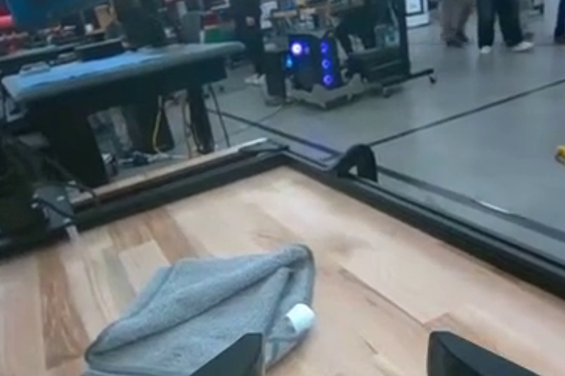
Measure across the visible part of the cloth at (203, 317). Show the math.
True size ≈ 17.9 cm
Endpoints: (91, 345), (311, 292)
Apparent size = √((311 − 91)² + (345 − 292)²) = 226 px
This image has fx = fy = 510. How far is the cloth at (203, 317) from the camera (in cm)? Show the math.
Depth = focal length × true size / apparent size = 510 × 17.9 / 226 = 40.4 cm
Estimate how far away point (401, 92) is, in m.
4.662
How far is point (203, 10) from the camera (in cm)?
524.9
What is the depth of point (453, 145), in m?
3.276
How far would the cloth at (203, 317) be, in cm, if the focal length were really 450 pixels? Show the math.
Depth = focal length × true size / apparent size = 450 × 17.9 / 226 = 35.6 cm
